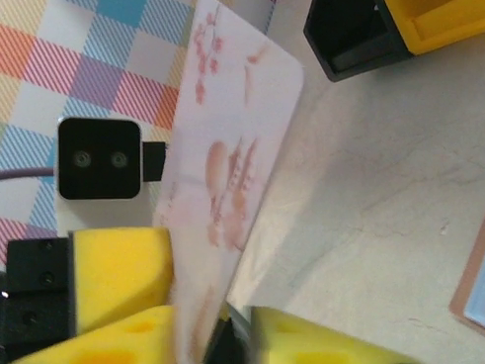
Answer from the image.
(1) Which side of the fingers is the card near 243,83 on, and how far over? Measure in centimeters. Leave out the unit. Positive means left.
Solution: -0.5
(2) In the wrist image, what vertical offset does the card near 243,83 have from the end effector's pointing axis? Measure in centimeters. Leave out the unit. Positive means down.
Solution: -5.6
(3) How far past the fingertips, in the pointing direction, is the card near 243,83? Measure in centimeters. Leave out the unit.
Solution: 0.6
